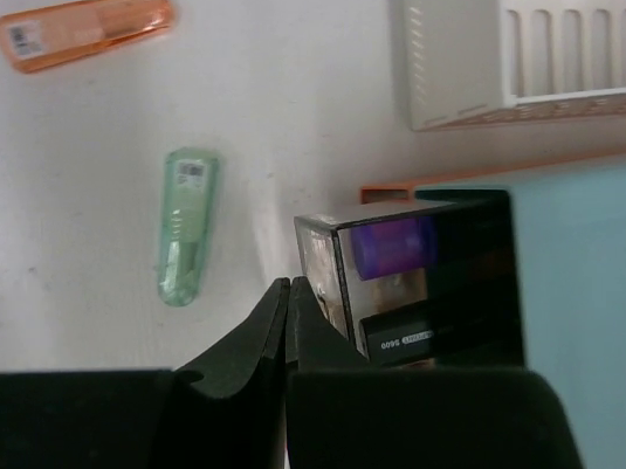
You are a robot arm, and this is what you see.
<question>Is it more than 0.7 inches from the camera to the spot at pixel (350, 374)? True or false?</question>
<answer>True</answer>
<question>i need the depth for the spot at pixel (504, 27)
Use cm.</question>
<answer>Around 19.6 centimeters</answer>
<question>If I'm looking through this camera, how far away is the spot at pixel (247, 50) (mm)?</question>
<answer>Around 257 millimeters</answer>
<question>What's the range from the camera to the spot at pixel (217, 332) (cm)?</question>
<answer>Around 27.0 centimeters</answer>
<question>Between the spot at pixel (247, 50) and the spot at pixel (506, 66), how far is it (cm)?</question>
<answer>Around 13.7 centimeters</answer>
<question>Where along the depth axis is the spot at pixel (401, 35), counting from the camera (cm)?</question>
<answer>Around 27.8 centimeters</answer>
